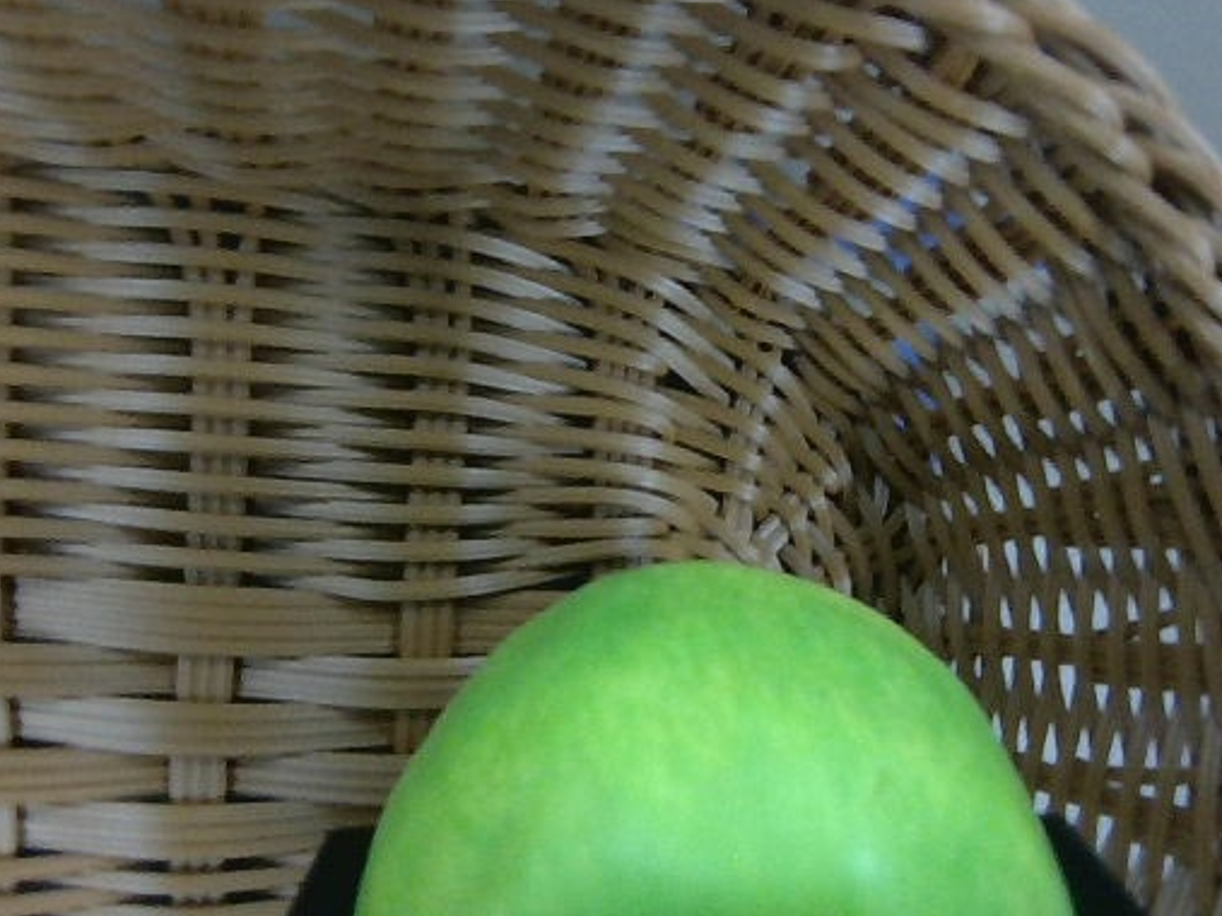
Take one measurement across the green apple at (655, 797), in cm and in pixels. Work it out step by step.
True size ≈ 7.3 cm
Edge pixels: (391, 797), (1027, 797)
Apparent size = 1027 - 391 = 636 px
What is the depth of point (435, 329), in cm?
18.1
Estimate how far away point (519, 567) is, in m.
0.187
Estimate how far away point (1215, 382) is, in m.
0.149
